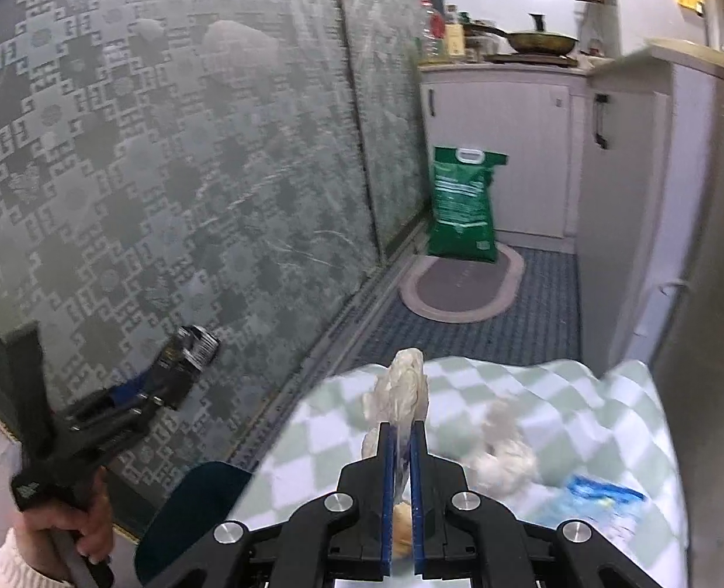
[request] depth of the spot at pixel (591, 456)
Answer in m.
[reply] about 0.176 m
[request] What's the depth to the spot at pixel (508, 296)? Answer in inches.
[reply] about 42.2 in
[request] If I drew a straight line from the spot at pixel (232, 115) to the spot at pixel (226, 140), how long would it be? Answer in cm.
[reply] about 4.8 cm
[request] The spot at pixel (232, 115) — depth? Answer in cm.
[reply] about 52.4 cm
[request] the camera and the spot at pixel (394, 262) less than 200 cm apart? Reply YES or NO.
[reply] YES
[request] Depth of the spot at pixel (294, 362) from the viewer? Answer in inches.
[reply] about 30.4 in
